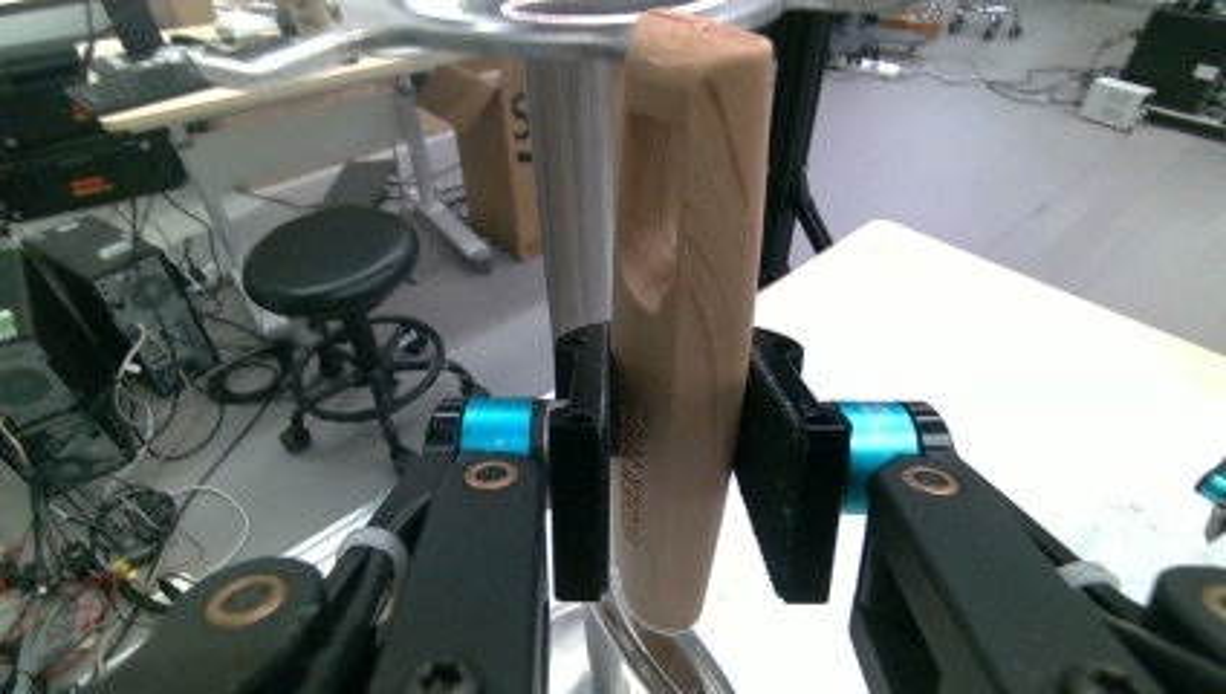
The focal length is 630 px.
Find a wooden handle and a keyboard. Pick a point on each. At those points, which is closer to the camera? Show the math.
Wooden handle: at (692, 186), depth ≈ 7.6 cm
Keyboard: at (143, 85), depth ≈ 119.9 cm
Depths: 7.6 < 119.9
Answer: wooden handle
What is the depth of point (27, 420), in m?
1.162
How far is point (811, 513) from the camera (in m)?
0.079
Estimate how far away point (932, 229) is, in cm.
204.0
